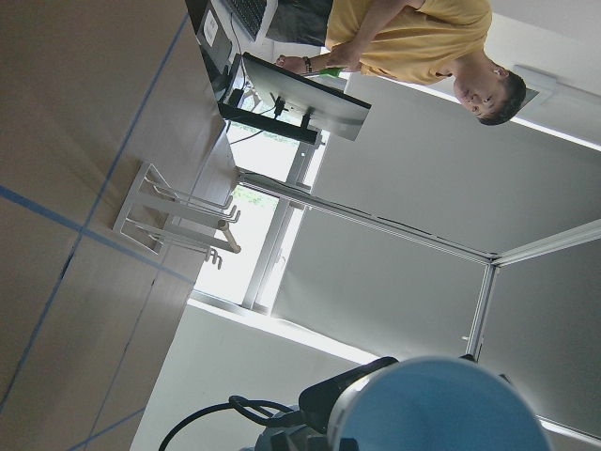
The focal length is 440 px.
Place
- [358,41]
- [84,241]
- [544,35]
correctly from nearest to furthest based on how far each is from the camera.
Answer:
1. [84,241]
2. [358,41]
3. [544,35]

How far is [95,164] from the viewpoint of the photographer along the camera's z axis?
0.611 metres

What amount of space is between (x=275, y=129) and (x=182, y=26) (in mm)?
541

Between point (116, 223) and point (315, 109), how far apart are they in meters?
0.637

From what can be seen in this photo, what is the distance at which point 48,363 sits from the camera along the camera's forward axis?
2.179ft

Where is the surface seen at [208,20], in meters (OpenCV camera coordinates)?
(-0.193, -0.435, 0.913)

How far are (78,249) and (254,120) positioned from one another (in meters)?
0.726

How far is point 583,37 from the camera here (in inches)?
78.91

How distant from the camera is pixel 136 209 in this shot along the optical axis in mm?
789

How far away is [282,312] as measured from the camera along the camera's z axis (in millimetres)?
2588

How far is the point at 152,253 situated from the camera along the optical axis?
947 millimetres

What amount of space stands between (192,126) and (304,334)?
6.045ft

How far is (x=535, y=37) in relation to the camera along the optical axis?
6.880 feet

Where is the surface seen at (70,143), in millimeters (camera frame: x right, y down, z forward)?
(-286, -105, 543)

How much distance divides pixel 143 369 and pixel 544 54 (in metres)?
2.309

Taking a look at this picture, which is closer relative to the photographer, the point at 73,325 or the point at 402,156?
the point at 73,325

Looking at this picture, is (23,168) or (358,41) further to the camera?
(358,41)

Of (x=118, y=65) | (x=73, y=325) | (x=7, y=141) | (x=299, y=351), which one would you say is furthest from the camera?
(x=299, y=351)

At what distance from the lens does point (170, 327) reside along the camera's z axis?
4.231 ft

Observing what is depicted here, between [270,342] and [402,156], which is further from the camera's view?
[402,156]

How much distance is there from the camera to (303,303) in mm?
2595

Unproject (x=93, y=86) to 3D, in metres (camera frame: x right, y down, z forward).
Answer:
(-0.261, -0.178, 0.549)

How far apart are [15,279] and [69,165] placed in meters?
0.153
